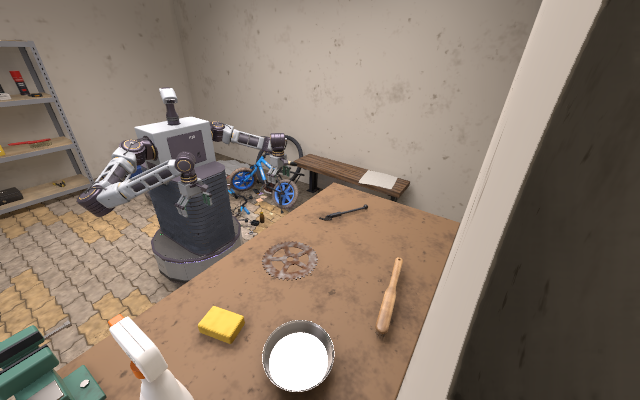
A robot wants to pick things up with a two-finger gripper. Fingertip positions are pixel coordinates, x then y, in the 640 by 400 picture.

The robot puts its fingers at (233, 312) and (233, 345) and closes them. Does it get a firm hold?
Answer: Yes

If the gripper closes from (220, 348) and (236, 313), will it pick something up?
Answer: Yes

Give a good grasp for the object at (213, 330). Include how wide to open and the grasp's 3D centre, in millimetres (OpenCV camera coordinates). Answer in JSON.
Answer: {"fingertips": [[222, 349], [248, 317]], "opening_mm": 89, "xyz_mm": [-197, 312, 625]}

